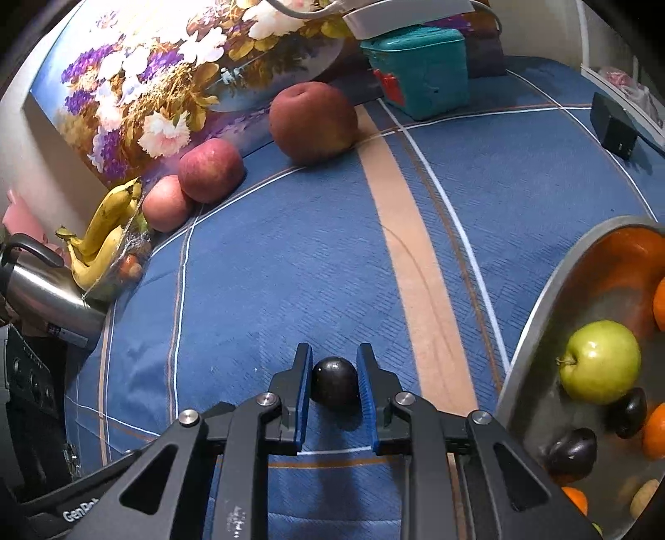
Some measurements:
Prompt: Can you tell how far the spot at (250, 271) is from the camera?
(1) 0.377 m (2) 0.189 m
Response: 2

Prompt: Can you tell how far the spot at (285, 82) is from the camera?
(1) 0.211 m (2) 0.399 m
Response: 1

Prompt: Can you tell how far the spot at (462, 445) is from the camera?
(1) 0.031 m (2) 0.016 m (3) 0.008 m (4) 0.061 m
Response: 4

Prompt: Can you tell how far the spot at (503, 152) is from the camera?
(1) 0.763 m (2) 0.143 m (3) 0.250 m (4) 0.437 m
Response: 2

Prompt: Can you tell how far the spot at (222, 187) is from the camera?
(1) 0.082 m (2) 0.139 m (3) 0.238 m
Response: 3

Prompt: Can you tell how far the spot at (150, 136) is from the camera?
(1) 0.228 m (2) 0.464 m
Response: 1

